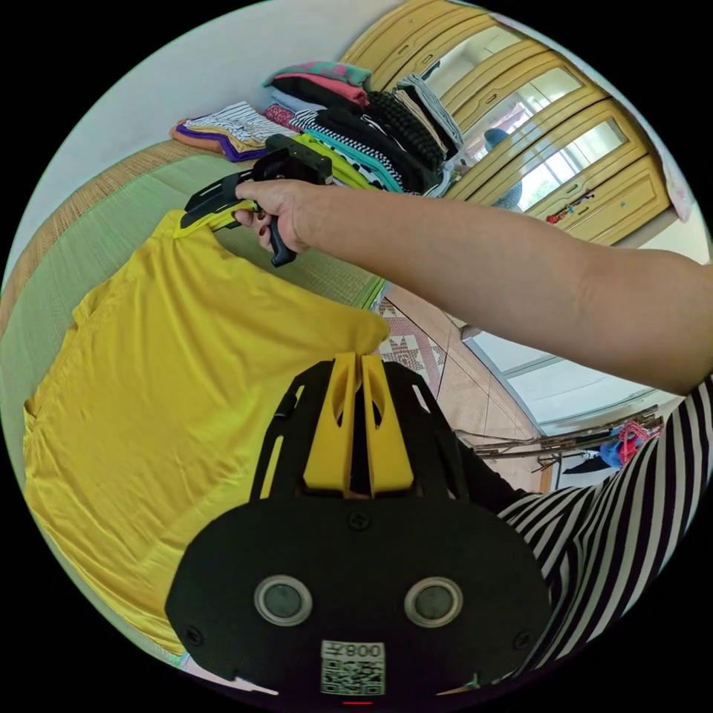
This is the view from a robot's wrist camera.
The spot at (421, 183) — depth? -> 439mm
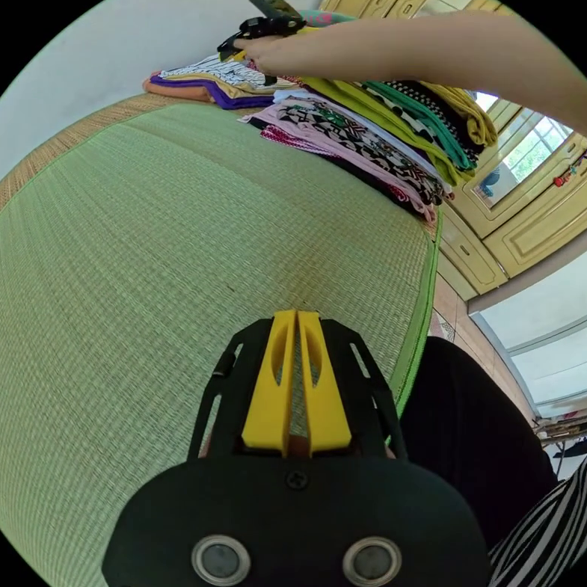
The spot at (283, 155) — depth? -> 417mm
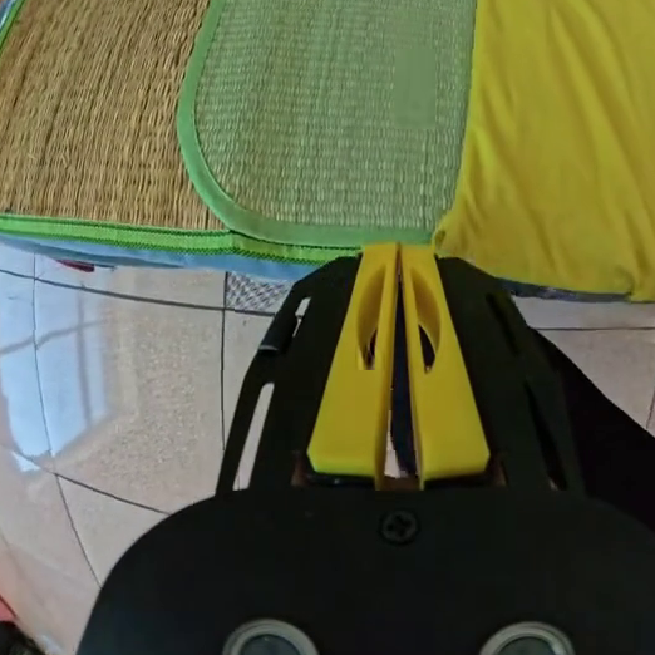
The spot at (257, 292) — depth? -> 908mm
